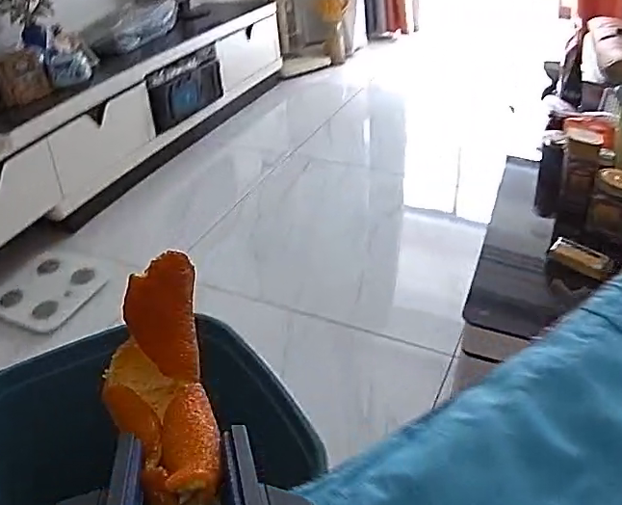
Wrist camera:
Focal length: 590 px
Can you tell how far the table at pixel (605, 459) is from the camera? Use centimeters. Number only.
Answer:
23.0
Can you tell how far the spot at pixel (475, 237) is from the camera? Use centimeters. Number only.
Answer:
178.5
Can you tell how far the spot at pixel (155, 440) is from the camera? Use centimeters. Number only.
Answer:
11.1
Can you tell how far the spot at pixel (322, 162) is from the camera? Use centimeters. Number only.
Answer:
223.7
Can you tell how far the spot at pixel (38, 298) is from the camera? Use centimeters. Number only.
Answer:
155.5
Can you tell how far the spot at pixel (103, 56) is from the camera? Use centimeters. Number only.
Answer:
211.3
